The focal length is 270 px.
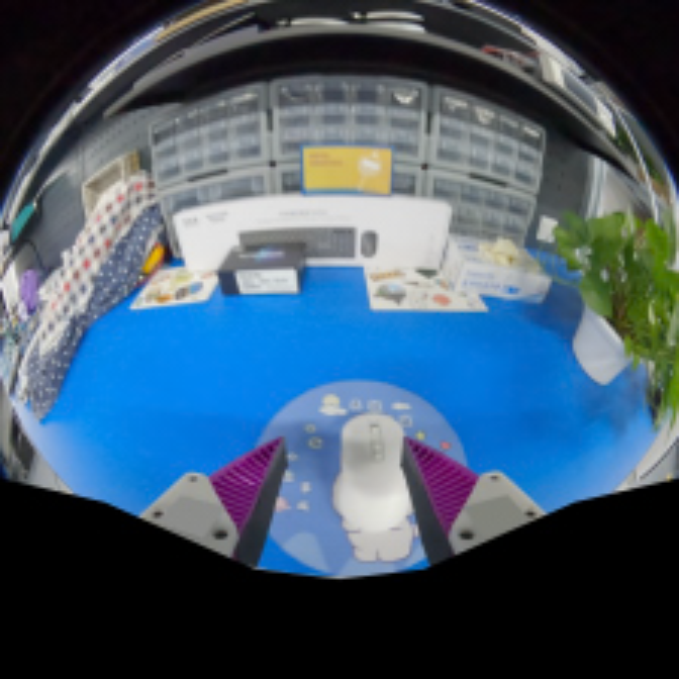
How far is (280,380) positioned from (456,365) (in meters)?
0.226

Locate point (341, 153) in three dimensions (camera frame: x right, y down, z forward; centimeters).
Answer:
(0.1, -29.2, 34.3)

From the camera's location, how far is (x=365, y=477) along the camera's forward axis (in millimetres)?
211

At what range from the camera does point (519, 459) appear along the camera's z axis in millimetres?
225

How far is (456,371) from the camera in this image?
1.046 ft

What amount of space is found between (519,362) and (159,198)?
0.766 m

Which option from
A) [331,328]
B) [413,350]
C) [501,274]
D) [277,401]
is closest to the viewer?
[277,401]

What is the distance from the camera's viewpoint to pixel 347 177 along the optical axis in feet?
1.228

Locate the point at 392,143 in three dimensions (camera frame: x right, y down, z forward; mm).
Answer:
(95, -354, 378)

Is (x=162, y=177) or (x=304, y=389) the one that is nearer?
(x=304, y=389)

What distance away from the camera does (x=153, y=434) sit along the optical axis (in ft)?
0.804

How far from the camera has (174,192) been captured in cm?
42.3

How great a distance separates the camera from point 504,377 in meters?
0.309

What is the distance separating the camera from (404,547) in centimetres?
17.2

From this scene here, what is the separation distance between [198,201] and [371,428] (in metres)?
0.542

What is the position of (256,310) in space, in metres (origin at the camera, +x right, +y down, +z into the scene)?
(-0.133, -0.044, 0.405)

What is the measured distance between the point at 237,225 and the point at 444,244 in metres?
0.389

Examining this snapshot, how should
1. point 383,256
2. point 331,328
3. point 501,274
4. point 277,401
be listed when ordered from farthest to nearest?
1. point 383,256
2. point 501,274
3. point 331,328
4. point 277,401

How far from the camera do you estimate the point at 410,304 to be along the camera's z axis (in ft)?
1.356

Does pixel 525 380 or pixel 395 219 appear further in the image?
pixel 395 219

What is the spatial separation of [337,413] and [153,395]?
9.84 inches

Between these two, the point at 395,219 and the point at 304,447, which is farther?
the point at 395,219

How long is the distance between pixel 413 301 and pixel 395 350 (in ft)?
0.378
